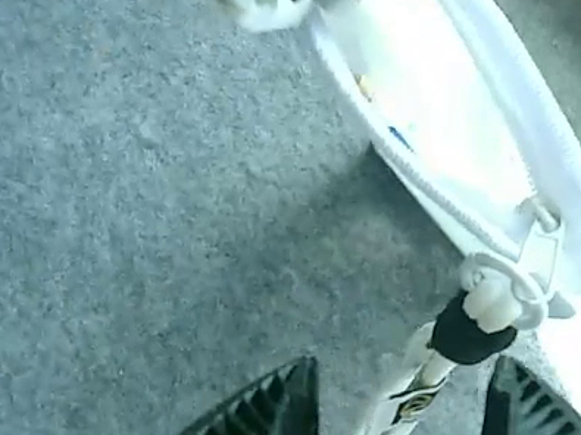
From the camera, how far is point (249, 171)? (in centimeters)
Around 34.6 cm.
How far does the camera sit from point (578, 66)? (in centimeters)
Around 42.6 cm.
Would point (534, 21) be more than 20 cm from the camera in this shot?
Yes.
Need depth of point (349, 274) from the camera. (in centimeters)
Around 32.9 cm.
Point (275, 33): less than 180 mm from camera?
No.
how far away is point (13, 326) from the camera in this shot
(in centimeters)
Around 29.1 cm.
